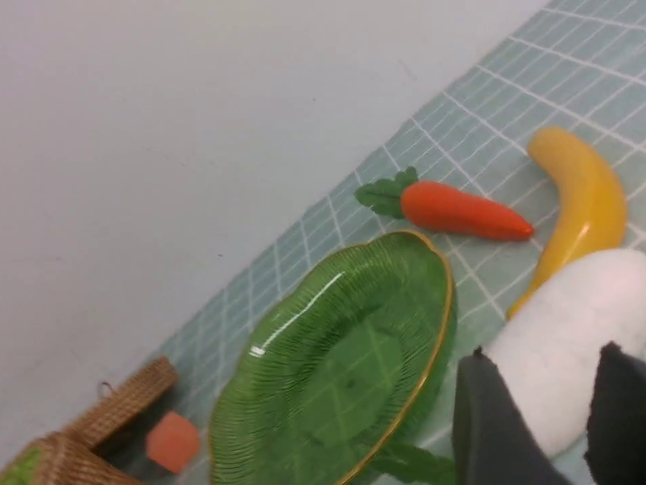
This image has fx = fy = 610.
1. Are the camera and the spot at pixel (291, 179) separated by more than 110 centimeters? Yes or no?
no
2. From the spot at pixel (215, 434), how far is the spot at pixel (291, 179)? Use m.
0.373 meters
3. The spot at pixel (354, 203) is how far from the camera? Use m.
0.688 meters
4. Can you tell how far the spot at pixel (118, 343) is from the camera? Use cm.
83.9 centimeters
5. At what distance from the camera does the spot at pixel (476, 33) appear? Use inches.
28.4 inches
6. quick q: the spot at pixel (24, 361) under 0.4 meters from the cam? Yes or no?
no
